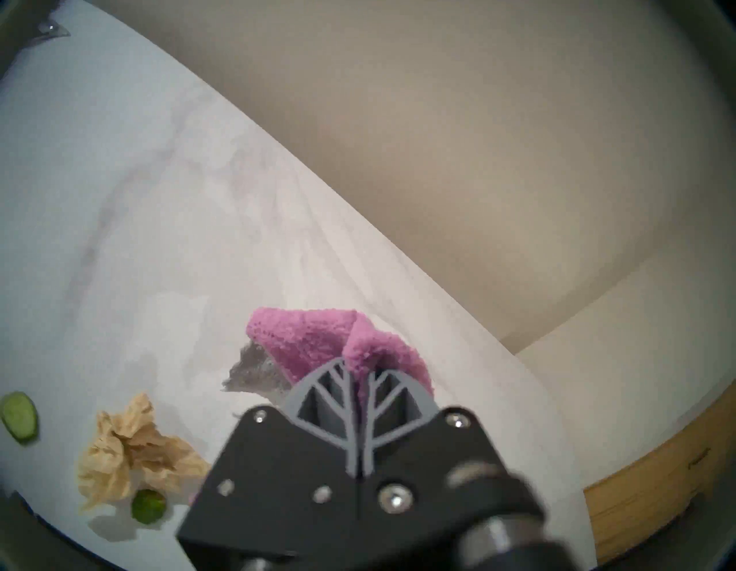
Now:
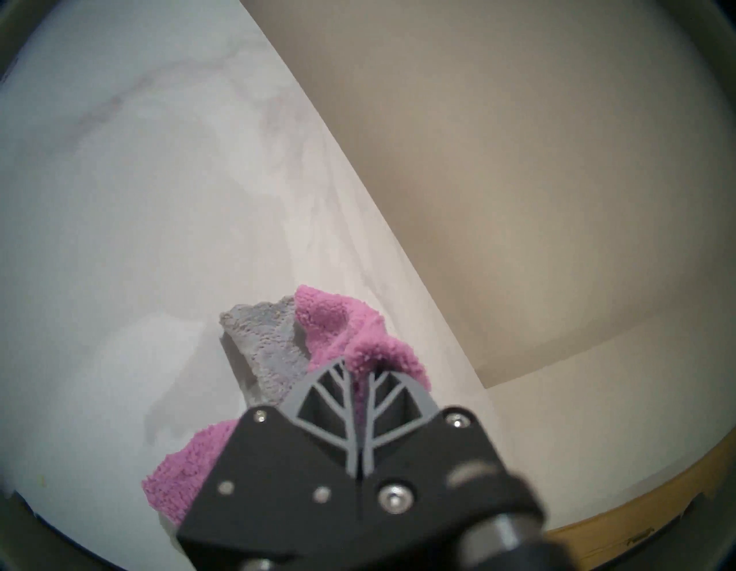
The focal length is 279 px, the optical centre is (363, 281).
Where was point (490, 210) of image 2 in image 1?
[476, 185]
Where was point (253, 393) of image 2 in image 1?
hidden
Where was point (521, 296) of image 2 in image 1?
[528, 258]
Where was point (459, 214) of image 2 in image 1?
[446, 197]
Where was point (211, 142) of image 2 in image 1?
[189, 246]
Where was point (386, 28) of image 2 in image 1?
[322, 36]
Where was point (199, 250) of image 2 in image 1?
[212, 363]
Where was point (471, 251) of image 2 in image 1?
[468, 229]
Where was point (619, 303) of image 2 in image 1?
[628, 239]
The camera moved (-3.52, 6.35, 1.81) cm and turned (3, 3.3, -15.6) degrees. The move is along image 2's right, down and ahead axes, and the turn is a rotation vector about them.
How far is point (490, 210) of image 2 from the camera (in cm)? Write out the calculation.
In image 1: (476, 185)
Lens distortion: small
Without the rotation = (476, 185) rotated by (-3, -3.3, 15.6) degrees = (475, 233)
Disparity in y = 233 - 210 = 23 px
Pixels from centre = 233 - 281 = -48 px
Depth = (focal length * move down - pixels from centre * move ahead) / disparity = (279 * 6.35 - (-48) * 1.81) / 23 = (1771.65 - (-86.88)) / 23 = 1858.53 / 23 = 80.8 cm
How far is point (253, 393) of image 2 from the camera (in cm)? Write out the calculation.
In image 1: hidden, so can't triangulate
Depth by eye: about 17.9 cm
